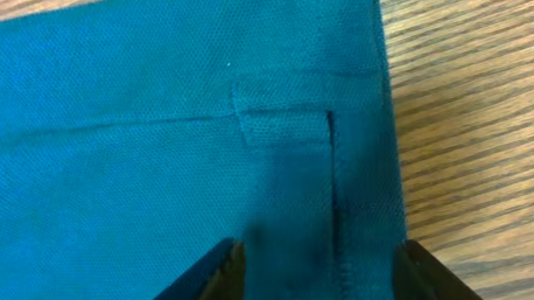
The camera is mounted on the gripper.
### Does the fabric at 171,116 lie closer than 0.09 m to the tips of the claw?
Yes.

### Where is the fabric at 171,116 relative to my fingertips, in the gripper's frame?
0.043 m to the left / 0.026 m up / 0.029 m forward.

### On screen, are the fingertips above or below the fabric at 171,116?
Below.

